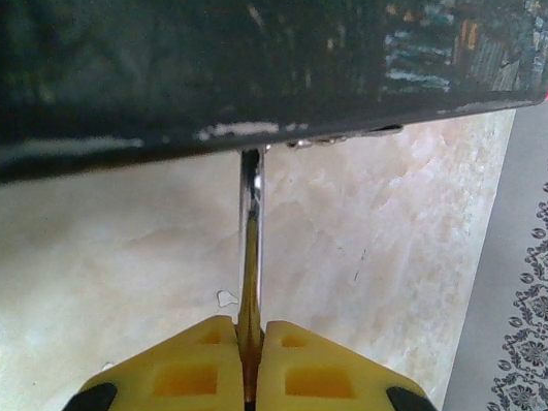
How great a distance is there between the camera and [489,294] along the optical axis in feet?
1.87

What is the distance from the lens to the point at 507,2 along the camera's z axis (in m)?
0.08

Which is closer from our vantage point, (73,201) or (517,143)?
(73,201)

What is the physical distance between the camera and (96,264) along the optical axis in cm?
12.0

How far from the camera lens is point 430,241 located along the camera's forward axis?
354mm

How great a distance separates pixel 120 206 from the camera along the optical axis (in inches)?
4.80

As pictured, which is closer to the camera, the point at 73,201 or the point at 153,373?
the point at 153,373

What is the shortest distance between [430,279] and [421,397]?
1.106 ft

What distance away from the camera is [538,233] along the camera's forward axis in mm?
540

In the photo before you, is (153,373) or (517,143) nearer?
(153,373)

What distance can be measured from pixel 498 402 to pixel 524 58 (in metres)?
0.59

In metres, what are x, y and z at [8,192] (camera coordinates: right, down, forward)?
(-0.066, -0.003, 0.097)

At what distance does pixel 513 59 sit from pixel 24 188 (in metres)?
0.12

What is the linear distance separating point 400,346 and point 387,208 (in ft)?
0.48

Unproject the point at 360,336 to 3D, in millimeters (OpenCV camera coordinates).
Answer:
(59, 89, 284)

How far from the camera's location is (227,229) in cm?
16.1

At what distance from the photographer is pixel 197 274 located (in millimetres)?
154

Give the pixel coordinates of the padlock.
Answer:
(249,255)
